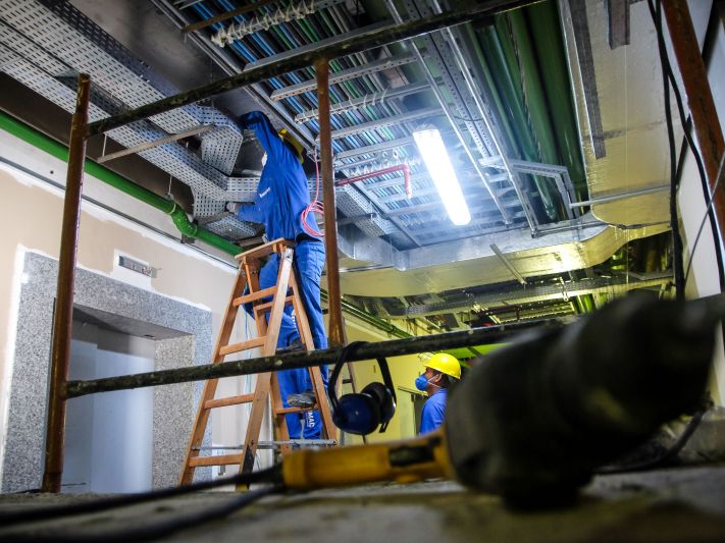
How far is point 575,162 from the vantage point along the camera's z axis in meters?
4.56

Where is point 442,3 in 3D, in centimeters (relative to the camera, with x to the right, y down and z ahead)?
(44, -148, 284)

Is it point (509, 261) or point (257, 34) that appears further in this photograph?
point (509, 261)

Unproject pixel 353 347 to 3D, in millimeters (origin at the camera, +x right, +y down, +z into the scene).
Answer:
(-20, 169, 1141)

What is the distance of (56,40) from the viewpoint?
2.88m

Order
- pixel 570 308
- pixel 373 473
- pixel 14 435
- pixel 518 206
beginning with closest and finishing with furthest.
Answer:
pixel 373 473
pixel 14 435
pixel 518 206
pixel 570 308

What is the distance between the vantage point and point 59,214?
3670 millimetres

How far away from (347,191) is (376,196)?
45 cm

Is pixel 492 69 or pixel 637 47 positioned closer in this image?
pixel 637 47

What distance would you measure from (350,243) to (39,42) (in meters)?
3.33

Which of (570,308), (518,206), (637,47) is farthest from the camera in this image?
(570,308)

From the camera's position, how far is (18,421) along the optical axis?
3133mm

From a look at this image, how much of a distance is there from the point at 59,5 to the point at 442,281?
493 cm

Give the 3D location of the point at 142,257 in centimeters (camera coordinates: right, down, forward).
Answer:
(-182, -12, 430)

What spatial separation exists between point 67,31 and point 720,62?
124 inches

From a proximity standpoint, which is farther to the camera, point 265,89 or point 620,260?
point 620,260

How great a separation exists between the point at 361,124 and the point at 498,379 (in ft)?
11.9

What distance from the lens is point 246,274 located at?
3.75 m

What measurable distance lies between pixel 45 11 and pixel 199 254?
257 cm

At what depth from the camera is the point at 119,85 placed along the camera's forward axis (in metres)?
3.25

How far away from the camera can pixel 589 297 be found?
8.54m

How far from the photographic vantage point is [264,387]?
10.2 ft

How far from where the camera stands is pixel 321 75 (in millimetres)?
1492
